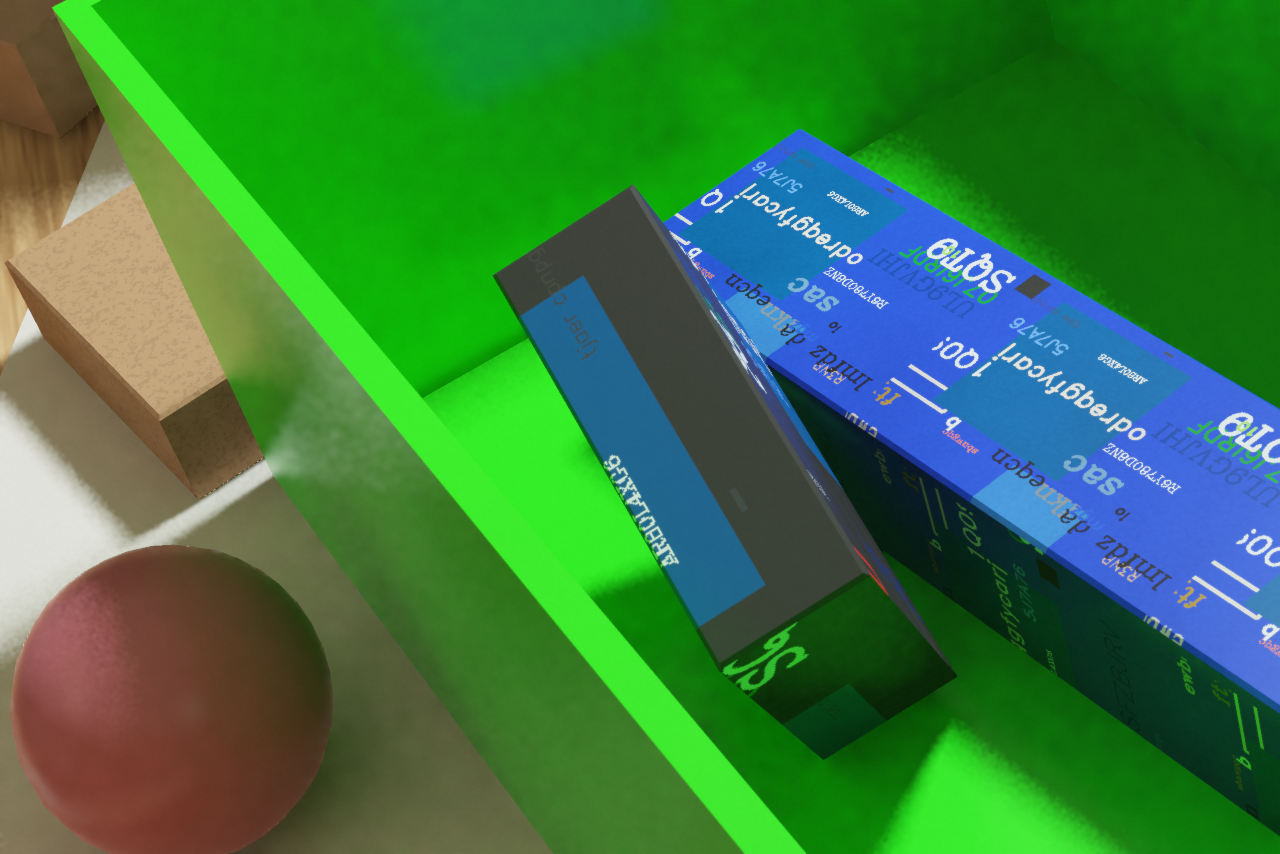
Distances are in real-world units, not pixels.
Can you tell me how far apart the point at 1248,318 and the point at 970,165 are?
0.08 meters

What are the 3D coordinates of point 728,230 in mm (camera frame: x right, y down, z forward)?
(17, -38, 567)

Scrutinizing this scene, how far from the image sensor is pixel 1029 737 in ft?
1.66

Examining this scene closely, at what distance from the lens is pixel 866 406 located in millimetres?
521

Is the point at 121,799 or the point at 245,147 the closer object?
the point at 121,799

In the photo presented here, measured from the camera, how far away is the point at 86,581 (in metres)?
0.52

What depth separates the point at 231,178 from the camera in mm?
478

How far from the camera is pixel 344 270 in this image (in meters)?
0.58

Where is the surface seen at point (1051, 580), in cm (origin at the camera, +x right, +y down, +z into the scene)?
(6.8, 2.5, 49.0)

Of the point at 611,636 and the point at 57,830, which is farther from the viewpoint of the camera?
the point at 57,830

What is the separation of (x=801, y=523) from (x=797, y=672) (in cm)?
2.9

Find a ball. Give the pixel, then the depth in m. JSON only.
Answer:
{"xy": [171, 703], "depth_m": 0.499}

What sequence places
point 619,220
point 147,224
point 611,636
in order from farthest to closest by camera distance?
point 147,224, point 619,220, point 611,636

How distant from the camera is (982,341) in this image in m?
0.53

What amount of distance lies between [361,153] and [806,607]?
16.8 cm

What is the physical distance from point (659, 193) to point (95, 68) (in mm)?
137

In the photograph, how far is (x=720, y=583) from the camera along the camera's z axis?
454mm

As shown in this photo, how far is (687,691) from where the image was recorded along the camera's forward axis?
53.3cm
